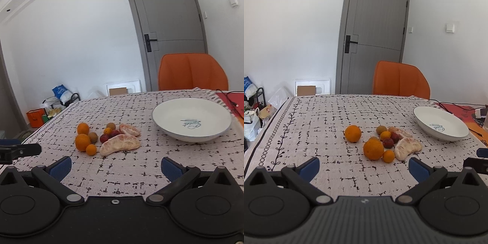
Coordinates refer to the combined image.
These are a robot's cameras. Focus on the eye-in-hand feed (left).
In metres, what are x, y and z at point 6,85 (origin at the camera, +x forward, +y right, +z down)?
(1.909, -2.181, -0.703)

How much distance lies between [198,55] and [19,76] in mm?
2844

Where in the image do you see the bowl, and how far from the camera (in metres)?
(192, 119), 0.342 metres

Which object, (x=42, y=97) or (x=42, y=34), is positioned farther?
(x=42, y=97)

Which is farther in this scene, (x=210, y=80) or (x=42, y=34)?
(x=42, y=34)

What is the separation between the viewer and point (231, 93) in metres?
0.471

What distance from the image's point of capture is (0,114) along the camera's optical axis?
1.823 meters

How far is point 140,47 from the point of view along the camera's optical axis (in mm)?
1551

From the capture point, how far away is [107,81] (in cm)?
186.9

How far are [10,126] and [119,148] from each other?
2.770 meters

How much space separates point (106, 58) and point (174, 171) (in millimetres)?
1848

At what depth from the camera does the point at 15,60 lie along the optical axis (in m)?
1.897

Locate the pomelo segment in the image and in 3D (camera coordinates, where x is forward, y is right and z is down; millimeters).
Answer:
(120, 144), at (297, -4, 48)

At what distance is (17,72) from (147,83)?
241.1 cm

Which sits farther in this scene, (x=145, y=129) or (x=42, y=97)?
(x=42, y=97)

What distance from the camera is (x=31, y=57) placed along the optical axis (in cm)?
183.7

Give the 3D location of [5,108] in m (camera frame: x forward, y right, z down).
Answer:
(1.953, -2.177, -0.263)

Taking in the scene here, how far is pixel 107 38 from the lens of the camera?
1568mm

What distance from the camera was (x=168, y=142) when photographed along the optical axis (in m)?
0.291
